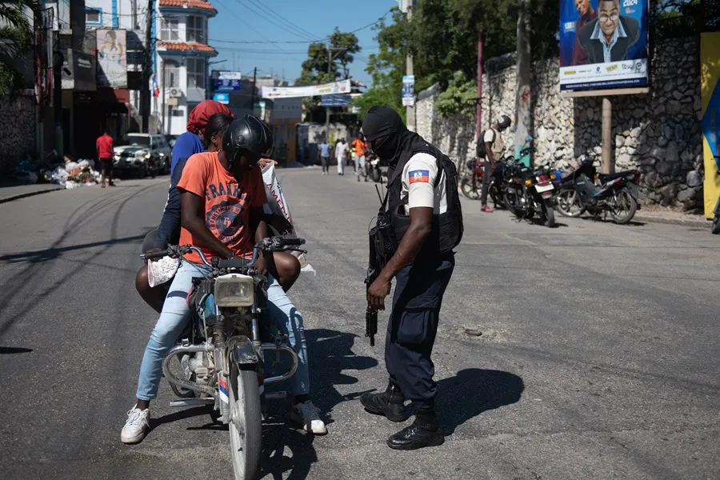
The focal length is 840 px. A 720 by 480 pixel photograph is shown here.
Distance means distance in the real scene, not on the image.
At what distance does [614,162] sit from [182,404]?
15486 mm

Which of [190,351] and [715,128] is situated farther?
[715,128]

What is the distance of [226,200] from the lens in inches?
176

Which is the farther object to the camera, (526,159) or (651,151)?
(526,159)

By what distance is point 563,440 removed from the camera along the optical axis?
14.5 ft

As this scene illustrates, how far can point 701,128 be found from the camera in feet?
51.4

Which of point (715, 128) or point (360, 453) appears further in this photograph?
point (715, 128)

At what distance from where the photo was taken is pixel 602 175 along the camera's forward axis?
15.2 meters

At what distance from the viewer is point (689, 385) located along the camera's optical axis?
17.7 ft

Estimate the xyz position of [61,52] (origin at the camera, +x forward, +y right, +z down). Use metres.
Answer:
(33.78, -12.08, -7.58)

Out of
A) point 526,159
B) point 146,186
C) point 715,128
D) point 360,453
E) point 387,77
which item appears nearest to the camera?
point 360,453

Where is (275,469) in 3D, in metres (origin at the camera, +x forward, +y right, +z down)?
(3.99, -0.40, 1.09)

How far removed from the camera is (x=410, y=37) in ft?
94.1

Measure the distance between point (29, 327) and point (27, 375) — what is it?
58.6 inches

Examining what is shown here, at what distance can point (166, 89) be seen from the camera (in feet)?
209

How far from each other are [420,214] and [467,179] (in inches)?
663

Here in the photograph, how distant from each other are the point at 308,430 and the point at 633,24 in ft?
47.3

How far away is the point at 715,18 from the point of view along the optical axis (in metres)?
16.0

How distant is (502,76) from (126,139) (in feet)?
60.2

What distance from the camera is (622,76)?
16.9 m

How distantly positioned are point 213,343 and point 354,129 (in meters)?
74.4

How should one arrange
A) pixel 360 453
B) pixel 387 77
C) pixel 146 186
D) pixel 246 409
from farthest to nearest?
pixel 387 77, pixel 146 186, pixel 360 453, pixel 246 409

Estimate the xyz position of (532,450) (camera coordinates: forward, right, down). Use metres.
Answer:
(4.26, 0.88, 1.07)
